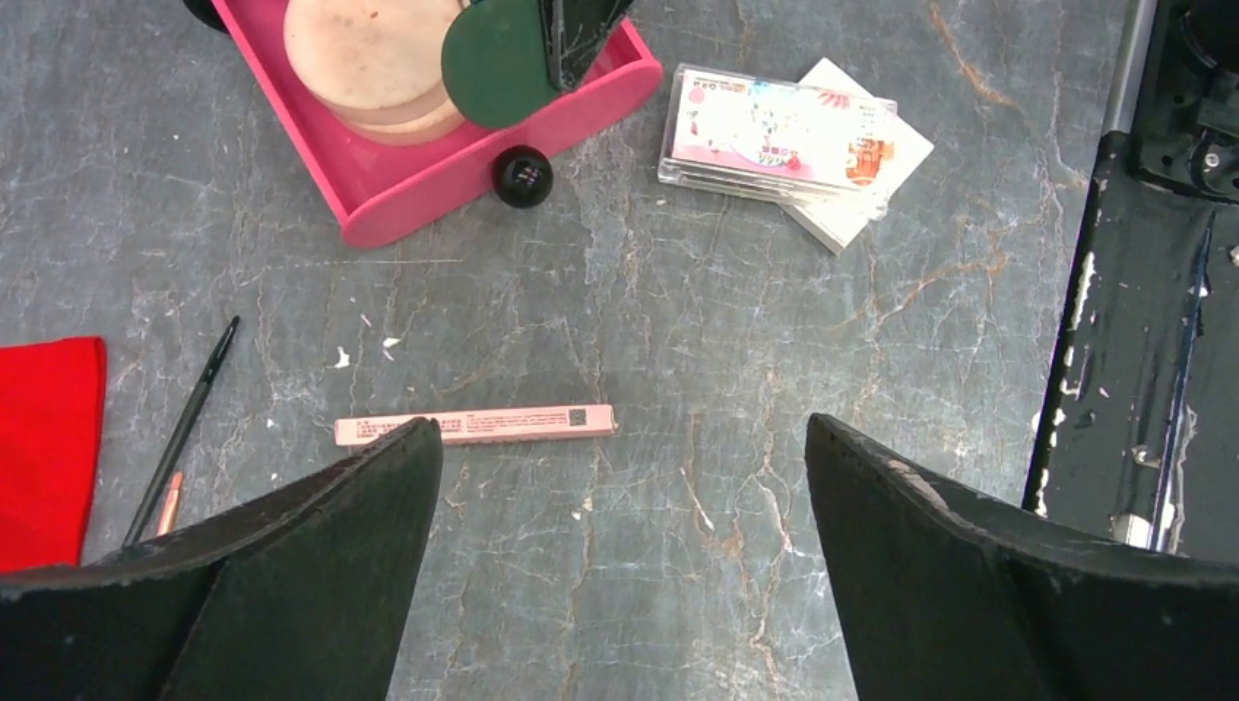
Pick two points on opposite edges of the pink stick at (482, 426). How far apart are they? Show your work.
Real size ~ 12.9 cm
Opposite edges: (335, 434), (614, 419)
Size in pixels = sqrt((614 - 335)**2 + (434 - 419)**2) = 279 px
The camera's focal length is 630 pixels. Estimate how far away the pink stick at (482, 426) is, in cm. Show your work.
Distance = focal length * real size / size in pixels = 630 * 12.9 / 279 = 29.1 cm
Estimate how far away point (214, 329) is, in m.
0.318
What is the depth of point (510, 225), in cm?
33.4
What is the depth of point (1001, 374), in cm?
33.1
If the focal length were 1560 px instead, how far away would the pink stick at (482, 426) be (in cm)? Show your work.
Distance = focal length * real size / size in pixels = 1560 * 12.9 / 279 = 72.1 cm
